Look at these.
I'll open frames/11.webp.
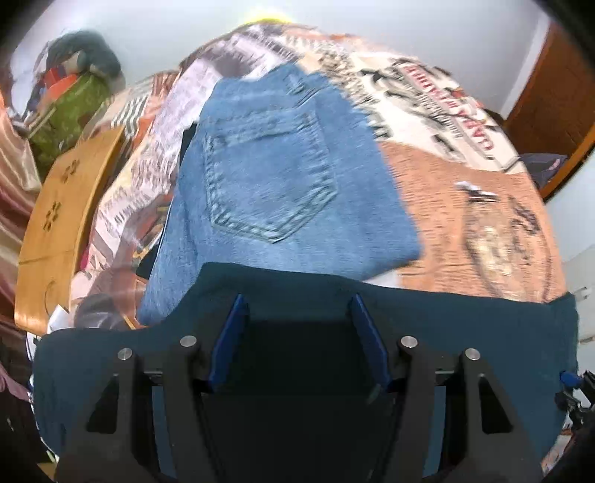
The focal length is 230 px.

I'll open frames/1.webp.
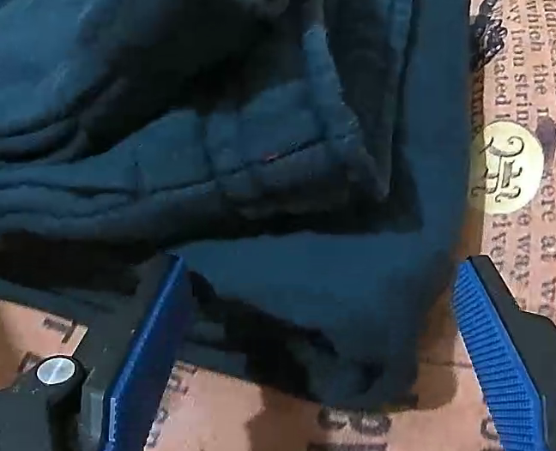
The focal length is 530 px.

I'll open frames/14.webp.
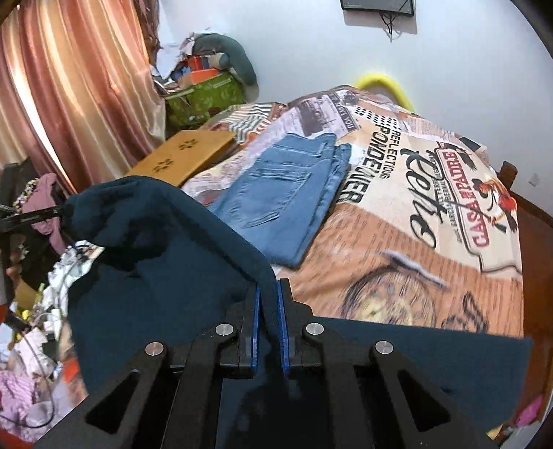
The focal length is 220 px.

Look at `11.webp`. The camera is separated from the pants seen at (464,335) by 4.2 in.
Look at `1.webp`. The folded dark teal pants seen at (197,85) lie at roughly 5.1 in from the camera.
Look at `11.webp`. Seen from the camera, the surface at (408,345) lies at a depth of 2.7 in.
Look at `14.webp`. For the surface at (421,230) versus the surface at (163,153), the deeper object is the surface at (163,153).
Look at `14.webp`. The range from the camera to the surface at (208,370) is 2.2 in.
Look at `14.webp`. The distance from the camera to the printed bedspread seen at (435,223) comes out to 12.1 in.
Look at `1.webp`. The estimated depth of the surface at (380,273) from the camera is 5.0 in.
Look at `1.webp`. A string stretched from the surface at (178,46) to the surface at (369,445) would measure 4.4 in.
